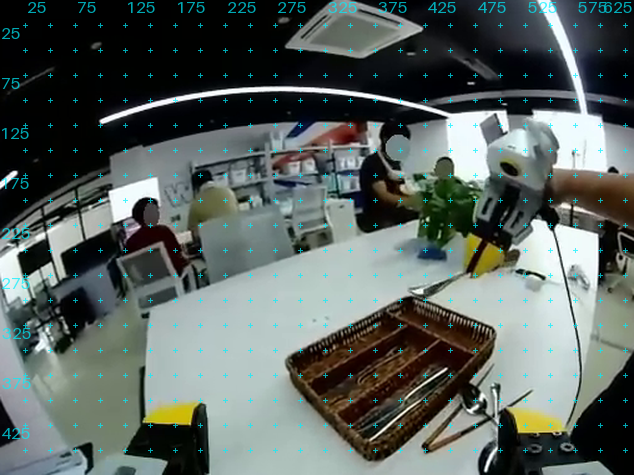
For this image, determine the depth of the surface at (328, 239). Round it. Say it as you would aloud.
One hundred thirty-three inches
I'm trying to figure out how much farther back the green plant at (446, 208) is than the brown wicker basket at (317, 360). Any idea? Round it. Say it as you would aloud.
Twelve inches
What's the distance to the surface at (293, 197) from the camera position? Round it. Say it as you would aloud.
One hundred fifteen inches
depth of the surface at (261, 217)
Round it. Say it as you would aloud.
Fifty-three inches
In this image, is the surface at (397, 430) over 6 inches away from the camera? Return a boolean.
True
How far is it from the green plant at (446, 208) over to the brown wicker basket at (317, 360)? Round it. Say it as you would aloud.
Twenty-five inches
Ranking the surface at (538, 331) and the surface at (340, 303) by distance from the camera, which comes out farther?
The surface at (340, 303)
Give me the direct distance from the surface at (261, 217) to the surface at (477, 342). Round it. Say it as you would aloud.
Forty-five inches
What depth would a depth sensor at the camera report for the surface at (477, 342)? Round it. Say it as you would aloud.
Seventeen inches
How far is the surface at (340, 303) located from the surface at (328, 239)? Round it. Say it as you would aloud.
One hundred five inches
